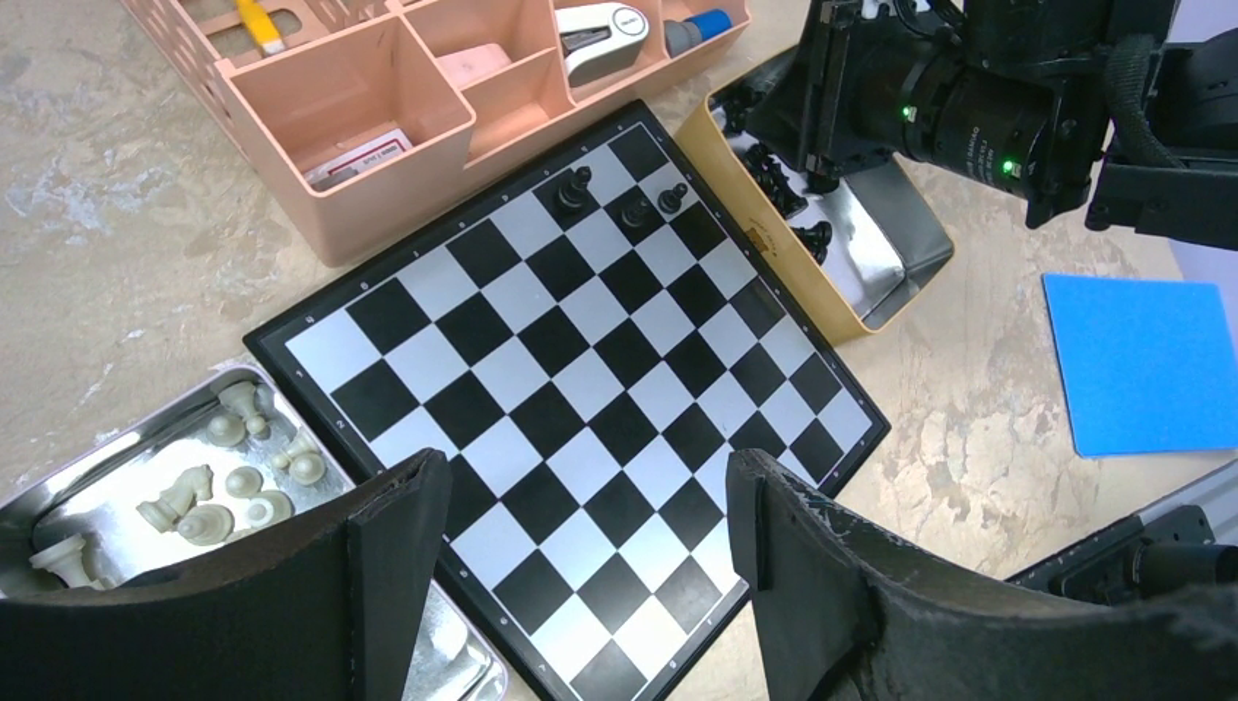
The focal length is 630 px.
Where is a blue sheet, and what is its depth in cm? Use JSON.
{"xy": [1140, 332], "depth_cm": 57.4}
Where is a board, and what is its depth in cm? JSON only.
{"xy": [581, 349], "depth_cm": 36.2}
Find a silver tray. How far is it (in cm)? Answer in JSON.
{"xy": [83, 500], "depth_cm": 27.2}
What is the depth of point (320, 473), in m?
0.298
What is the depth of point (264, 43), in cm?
33.4
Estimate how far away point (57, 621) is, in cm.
4.5
